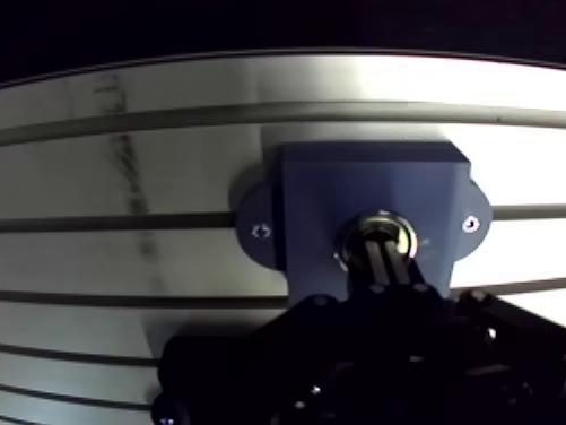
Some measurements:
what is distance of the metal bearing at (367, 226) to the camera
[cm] 16.9
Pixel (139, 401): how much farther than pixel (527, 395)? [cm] 19.5
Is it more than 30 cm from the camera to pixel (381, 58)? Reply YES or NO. NO.
